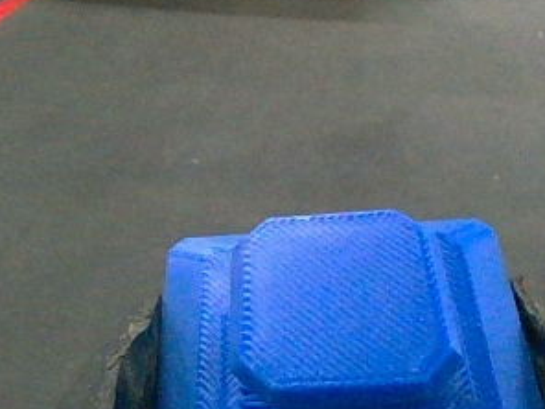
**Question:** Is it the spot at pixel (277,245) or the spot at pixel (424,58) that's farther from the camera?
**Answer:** spot at pixel (424,58)

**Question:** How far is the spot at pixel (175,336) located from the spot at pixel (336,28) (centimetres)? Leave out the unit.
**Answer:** 99.9

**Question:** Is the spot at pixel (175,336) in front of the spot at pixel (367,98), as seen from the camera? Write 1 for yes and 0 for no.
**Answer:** 1

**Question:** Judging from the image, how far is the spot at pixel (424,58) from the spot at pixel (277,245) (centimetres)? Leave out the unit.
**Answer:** 90.9

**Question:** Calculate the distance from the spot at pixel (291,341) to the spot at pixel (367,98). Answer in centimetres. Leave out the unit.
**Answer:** 78.8

